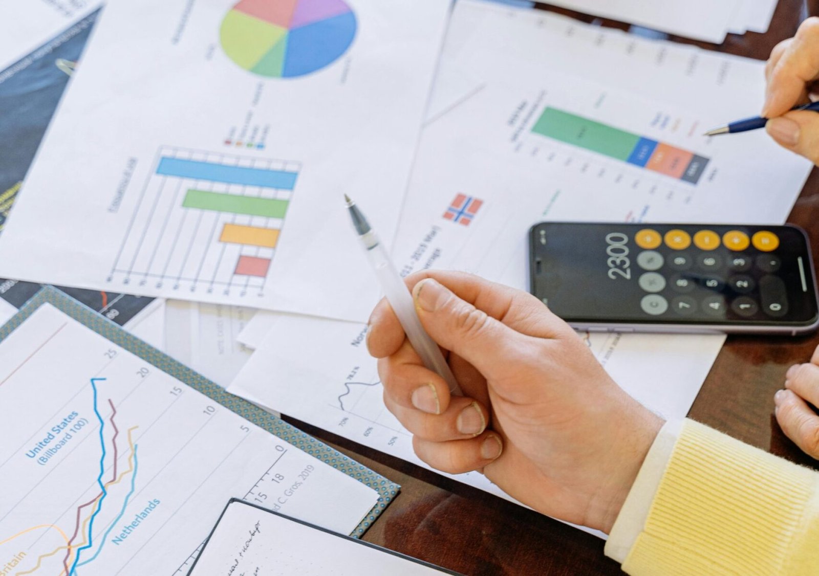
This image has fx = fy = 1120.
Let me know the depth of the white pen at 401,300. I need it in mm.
550

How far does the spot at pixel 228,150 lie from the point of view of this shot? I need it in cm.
70.0

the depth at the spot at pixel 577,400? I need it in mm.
548

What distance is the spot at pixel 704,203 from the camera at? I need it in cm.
67.0

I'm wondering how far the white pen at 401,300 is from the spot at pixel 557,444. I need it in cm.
10.5

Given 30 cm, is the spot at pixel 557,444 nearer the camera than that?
no

